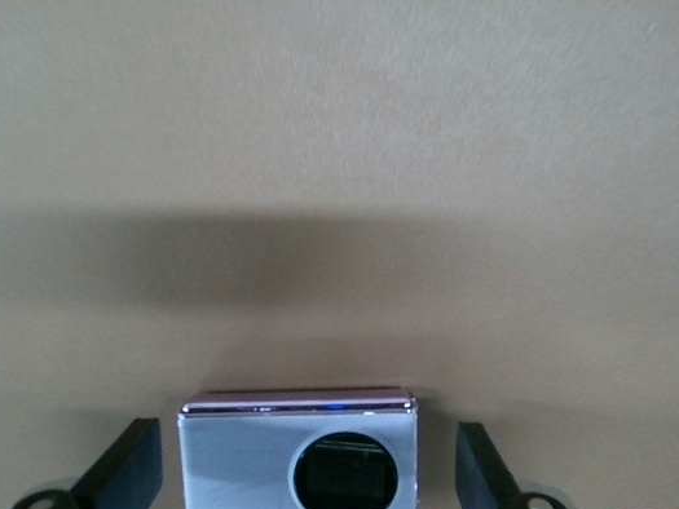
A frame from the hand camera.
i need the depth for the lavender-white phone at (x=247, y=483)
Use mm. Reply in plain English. The camera is 156mm from the lavender-white phone at (x=247, y=483).
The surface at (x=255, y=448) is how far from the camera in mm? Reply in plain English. Approximately 154mm.
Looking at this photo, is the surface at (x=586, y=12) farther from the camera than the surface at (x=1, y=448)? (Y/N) N
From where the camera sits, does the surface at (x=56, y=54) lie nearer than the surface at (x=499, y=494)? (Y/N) N
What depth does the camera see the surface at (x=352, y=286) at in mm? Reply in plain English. 162mm.
